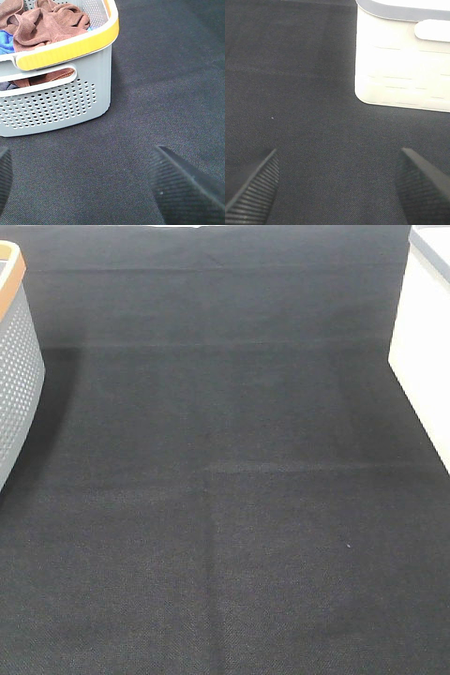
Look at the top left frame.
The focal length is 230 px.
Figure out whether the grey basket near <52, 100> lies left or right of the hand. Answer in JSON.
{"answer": "left"}

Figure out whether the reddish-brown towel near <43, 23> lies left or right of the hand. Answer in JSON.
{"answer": "left"}

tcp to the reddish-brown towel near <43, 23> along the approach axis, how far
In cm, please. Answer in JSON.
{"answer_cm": 43.6}

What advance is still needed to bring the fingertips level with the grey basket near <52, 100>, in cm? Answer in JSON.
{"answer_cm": 23.8}

